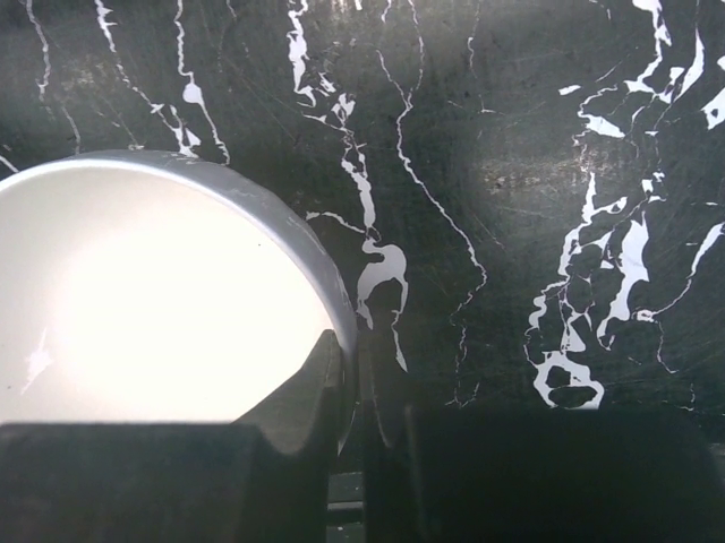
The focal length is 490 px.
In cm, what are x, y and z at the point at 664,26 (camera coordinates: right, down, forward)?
(8.9, -7.2, 14.4)

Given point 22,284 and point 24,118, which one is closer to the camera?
point 22,284

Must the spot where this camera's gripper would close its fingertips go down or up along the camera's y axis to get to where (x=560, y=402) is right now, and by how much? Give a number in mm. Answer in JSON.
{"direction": "down", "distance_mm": 33}

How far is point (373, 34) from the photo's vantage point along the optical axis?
0.155 metres

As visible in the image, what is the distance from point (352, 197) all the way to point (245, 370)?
0.072m

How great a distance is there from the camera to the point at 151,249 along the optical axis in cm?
16.0

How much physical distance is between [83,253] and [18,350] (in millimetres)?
35

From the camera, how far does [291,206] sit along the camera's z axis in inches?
7.15

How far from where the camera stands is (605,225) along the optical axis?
0.169m

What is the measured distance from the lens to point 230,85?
16.8 cm

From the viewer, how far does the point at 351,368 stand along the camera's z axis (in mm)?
115

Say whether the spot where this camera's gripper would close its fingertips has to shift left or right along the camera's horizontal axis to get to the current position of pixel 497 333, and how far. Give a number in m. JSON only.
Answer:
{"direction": "right", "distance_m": 0.055}

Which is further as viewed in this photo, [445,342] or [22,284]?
[445,342]

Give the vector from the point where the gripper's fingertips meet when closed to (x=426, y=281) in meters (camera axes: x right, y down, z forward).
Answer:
(0.027, -0.017, 0.037)

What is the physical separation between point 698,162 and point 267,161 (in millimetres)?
143

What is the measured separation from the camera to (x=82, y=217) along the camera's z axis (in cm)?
14.1

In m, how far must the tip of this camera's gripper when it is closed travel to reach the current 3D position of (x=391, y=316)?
0.047

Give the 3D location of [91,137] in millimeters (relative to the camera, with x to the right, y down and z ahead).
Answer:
(-101, -50, 182)

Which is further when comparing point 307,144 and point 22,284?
point 307,144

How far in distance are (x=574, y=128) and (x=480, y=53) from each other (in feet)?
0.126

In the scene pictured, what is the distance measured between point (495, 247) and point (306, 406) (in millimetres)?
113

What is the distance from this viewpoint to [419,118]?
16.3cm

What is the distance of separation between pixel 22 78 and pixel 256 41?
0.091 metres

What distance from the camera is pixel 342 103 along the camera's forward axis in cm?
16.5

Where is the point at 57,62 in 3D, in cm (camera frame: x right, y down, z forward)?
(-10.8, -7.4, 17.3)
